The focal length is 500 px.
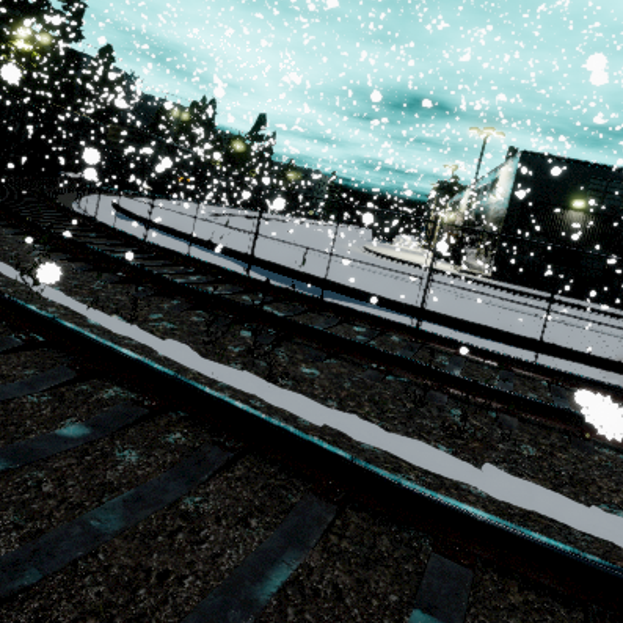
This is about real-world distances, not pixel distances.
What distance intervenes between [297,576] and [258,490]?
661 mm

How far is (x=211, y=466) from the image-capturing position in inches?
124

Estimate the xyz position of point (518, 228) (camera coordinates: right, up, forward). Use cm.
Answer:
(1241, 511, 2974)

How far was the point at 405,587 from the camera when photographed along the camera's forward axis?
2602 millimetres

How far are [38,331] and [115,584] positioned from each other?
2953 millimetres

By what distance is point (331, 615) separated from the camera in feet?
7.66

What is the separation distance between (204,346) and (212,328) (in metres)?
0.53

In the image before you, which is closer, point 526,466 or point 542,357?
point 526,466

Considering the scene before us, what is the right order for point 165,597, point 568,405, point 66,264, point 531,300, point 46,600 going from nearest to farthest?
point 46,600 < point 165,597 < point 568,405 < point 66,264 < point 531,300

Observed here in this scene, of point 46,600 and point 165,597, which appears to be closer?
point 46,600

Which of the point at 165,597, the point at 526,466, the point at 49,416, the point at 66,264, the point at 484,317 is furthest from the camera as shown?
the point at 484,317

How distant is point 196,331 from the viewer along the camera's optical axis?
20.1 ft

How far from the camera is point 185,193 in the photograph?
47.9 meters

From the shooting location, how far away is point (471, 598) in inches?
104

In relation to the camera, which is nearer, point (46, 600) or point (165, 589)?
point (46, 600)

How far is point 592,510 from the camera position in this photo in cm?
411

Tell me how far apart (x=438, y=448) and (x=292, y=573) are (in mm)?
2382

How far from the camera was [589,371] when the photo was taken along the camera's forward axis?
9.72 metres

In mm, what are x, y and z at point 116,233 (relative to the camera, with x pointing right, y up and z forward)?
(-4675, 1934, 11891)

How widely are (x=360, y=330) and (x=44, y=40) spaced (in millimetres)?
38678

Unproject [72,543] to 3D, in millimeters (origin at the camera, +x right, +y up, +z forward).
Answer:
(-1050, -1001, 2363)

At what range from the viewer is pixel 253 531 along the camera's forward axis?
2.75 meters

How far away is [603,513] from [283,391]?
2787 millimetres
